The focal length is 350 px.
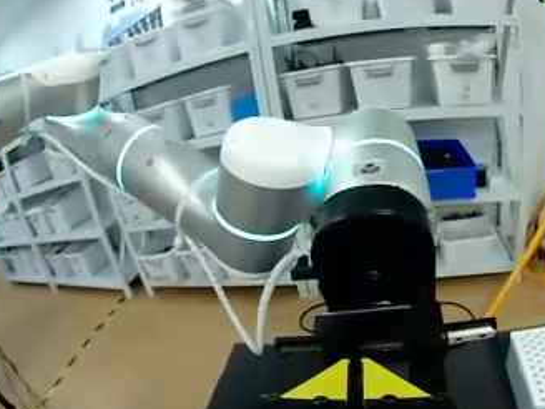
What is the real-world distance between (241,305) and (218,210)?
173.4 cm

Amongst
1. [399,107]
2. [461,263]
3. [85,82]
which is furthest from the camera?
[461,263]

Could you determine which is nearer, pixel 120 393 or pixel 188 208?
pixel 188 208

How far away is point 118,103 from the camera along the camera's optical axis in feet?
7.437

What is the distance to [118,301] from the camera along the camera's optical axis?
7.851 ft

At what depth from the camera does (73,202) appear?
8.329 feet

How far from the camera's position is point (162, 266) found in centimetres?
215.3

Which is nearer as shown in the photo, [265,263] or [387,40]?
[265,263]

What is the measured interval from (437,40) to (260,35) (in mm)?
931

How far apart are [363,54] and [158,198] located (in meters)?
1.687

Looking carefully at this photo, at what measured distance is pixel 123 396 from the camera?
1501 millimetres

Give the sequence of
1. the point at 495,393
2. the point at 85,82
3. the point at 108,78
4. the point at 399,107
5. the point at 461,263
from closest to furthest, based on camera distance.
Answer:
the point at 495,393, the point at 85,82, the point at 399,107, the point at 461,263, the point at 108,78

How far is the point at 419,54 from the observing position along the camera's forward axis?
64.95 inches

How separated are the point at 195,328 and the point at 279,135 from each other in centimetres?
180.0

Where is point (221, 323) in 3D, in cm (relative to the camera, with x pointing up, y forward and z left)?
(-64.9, 187.8, 30.4)

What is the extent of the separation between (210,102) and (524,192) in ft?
5.342

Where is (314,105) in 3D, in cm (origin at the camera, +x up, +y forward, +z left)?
(45.9, 157.7, -18.2)

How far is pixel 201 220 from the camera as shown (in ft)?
1.265

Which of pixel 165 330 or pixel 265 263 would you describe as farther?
pixel 165 330

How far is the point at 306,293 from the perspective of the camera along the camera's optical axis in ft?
6.270

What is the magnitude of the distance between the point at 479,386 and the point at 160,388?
1577 mm

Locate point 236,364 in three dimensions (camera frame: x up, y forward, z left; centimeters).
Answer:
(-26.1, 53.9, 7.0)

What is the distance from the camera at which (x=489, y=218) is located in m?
1.674
